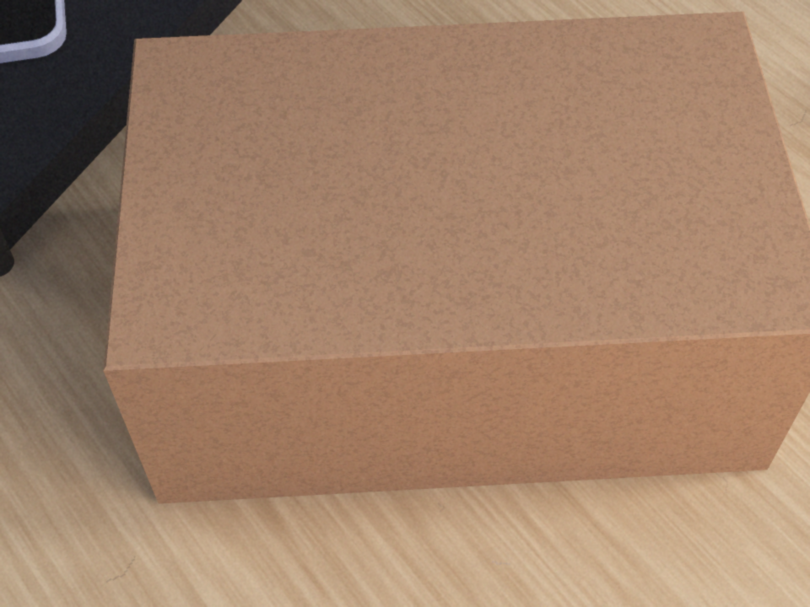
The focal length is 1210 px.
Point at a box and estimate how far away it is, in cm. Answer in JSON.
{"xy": [456, 258], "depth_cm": 31.3}
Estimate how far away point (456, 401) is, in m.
0.32
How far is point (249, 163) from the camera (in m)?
0.33
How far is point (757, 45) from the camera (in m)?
0.47
